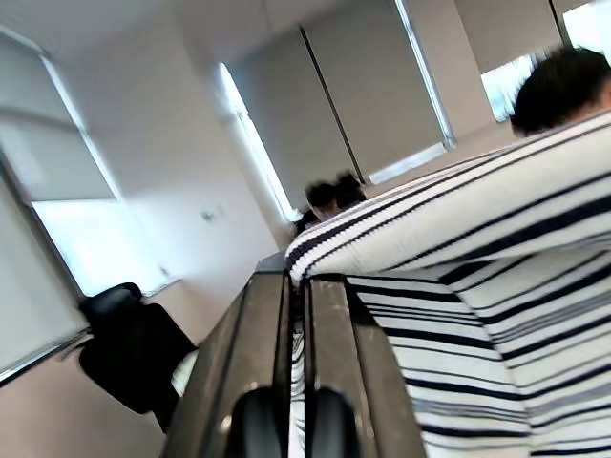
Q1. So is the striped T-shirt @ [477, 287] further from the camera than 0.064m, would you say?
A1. Yes

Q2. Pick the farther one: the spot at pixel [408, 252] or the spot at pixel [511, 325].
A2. The spot at pixel [511, 325] is deeper.

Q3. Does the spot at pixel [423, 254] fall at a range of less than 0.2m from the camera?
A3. Yes

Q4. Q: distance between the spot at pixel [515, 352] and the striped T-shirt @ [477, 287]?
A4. I'd say 0.038m.

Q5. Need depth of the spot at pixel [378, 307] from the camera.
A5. Depth: 0.109m.

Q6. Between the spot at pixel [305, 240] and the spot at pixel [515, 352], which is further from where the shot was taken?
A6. It's the spot at pixel [515, 352].

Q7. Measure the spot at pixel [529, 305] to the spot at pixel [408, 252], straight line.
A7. About 0.068m, straight-line.

